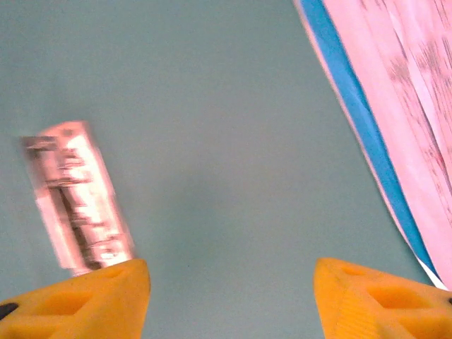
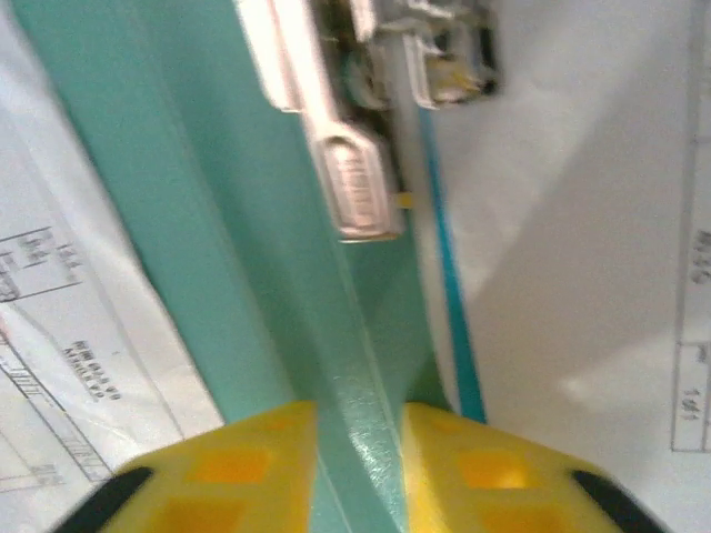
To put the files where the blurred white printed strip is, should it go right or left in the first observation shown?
left
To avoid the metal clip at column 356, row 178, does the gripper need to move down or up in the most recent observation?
down
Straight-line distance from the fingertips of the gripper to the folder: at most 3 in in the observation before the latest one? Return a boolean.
False
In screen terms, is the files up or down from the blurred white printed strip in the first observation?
up
